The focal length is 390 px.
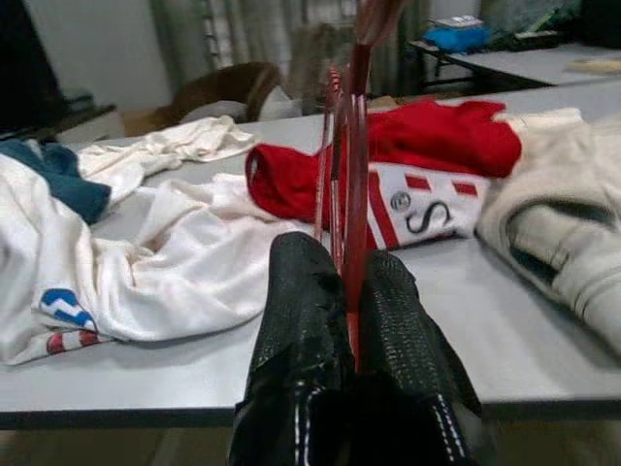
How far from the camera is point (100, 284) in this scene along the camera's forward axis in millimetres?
271

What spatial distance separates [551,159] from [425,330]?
1.063 feet

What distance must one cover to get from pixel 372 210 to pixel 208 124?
20.08 inches

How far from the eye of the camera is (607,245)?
0.207 m

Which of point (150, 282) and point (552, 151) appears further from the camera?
point (552, 151)

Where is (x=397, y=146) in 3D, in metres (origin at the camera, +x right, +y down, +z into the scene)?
(0.074, -0.068, 0.316)

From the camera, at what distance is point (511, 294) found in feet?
0.825

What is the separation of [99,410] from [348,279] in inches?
8.24

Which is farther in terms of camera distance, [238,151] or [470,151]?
[238,151]

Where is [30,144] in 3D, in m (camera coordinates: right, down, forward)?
(-0.376, -0.118, 0.540)

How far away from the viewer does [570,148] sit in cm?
32.5

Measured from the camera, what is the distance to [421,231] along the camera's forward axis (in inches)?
12.04

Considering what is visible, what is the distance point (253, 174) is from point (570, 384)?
294 millimetres

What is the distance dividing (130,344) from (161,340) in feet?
0.103

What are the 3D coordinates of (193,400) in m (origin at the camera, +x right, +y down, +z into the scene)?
(-0.061, 0.093, 0.215)

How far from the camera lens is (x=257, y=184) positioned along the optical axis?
0.384m

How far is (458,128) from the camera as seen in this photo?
324 mm

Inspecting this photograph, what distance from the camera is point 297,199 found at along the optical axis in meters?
0.364

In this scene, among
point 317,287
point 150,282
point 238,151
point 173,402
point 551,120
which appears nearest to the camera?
point 317,287

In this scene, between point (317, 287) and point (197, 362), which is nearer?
point (317, 287)

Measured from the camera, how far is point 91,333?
26.0cm

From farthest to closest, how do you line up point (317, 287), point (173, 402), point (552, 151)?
point (552, 151) → point (173, 402) → point (317, 287)

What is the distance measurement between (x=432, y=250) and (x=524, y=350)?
0.111 meters
